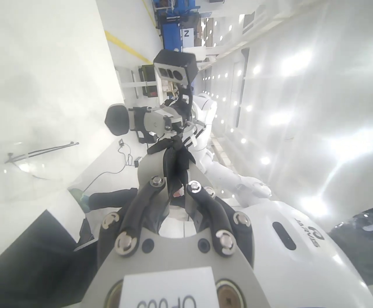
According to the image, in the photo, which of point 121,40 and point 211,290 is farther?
point 121,40

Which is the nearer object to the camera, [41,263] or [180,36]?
[41,263]

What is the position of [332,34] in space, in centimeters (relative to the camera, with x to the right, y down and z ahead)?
(379.4, -295.1, 321.6)

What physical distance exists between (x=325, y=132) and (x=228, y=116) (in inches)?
137.08

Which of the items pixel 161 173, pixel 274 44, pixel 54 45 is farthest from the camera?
pixel 274 44

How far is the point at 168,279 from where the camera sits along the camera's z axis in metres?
0.047

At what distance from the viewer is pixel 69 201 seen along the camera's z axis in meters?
0.657

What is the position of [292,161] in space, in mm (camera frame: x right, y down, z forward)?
(3686, 282, 4228)

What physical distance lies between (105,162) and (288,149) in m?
5.268

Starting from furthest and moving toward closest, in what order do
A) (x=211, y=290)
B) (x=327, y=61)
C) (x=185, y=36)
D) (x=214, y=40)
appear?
1. (x=214, y=40)
2. (x=185, y=36)
3. (x=327, y=61)
4. (x=211, y=290)

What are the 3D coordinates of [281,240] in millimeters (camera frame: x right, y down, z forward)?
(259, 223, 331)

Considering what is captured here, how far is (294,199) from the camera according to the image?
4.290 meters

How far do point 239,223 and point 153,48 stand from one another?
17.207ft

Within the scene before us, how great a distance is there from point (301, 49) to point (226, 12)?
2661 millimetres

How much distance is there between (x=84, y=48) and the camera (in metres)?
0.379

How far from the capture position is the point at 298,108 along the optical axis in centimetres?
396.0

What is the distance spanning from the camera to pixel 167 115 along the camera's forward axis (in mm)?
248

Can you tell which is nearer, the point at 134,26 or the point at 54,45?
the point at 54,45

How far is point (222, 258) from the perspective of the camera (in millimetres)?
55

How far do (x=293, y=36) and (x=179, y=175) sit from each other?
6.139m

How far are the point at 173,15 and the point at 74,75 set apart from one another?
591.8cm

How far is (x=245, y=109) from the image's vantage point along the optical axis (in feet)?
18.162

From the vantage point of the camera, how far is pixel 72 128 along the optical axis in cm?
32.8
